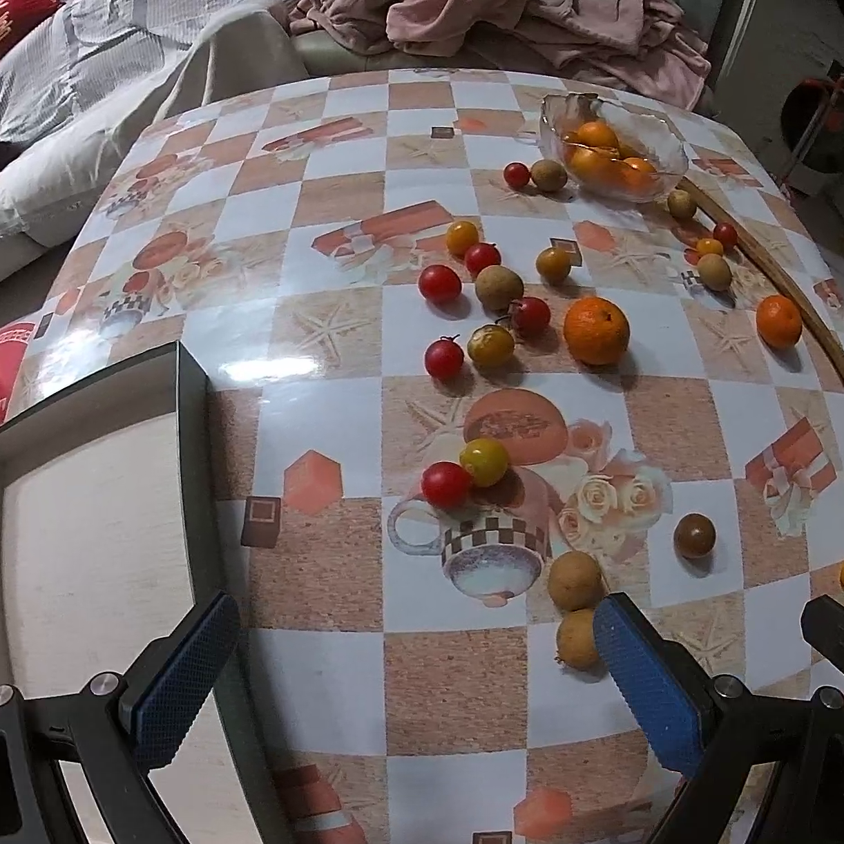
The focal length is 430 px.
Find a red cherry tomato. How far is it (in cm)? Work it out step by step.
Pixel: (445, 483)
Opposite edges: (422, 477), (468, 492)
Apparent size = √((468 - 422)² + (492 - 477)²) = 48 px
Physical size ≈ 2.1 cm
Depth = focal length × physical size / apparent size = 430 × 2.1 / 48 = 18.8 cm
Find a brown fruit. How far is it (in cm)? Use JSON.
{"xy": [576, 586], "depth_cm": 16.5}
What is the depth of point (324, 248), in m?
0.247
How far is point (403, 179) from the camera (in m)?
0.265
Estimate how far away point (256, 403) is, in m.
0.217
